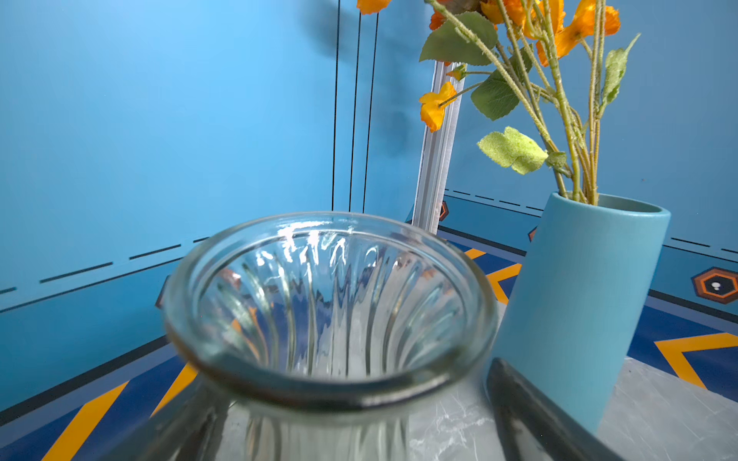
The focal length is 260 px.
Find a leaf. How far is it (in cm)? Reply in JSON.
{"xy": [511, 148], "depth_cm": 22.0}
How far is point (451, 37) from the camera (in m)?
0.28
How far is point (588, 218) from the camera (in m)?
0.19
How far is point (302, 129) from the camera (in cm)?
29.3
